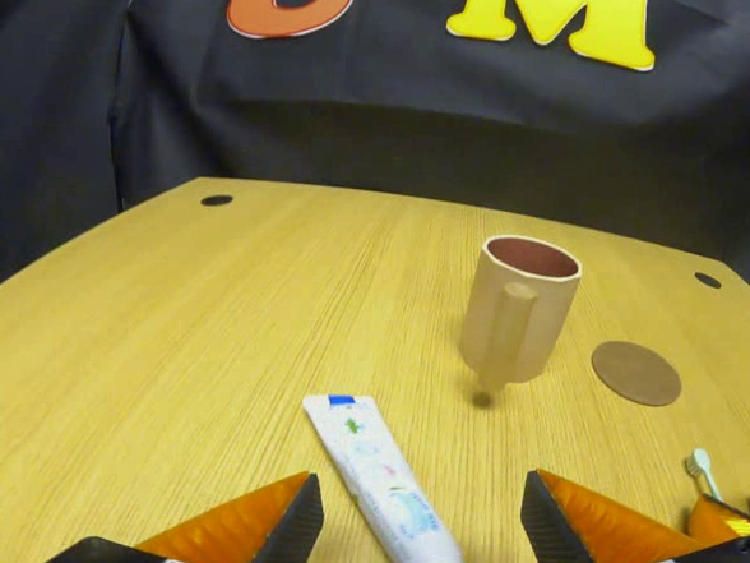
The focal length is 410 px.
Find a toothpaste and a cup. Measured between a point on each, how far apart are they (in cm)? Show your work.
Toothpaste: pixel (346, 416), depth ≈ 23.0 cm
Cup: pixel (515, 321), depth ≈ 23.4 cm
Difference across the image ≈ 11.8 cm
Depth difference = 23.4 - 23.0 = 0.4 cm
Distance = √(difference across the image² + depth difference²) = √(11.8² + 0.4²) = 11.8 cm
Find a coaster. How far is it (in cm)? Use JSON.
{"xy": [634, 372], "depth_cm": 33.1}
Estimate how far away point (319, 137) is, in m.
0.63
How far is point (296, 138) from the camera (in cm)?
62.7
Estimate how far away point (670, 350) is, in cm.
37.1
